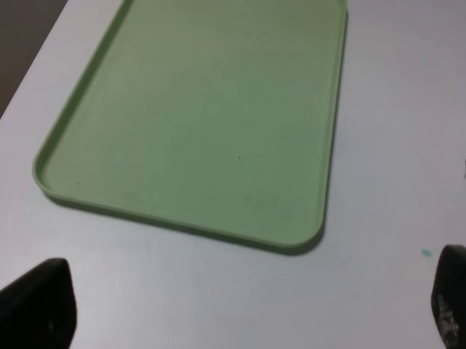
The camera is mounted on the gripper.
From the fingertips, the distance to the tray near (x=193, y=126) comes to 0.330 m.
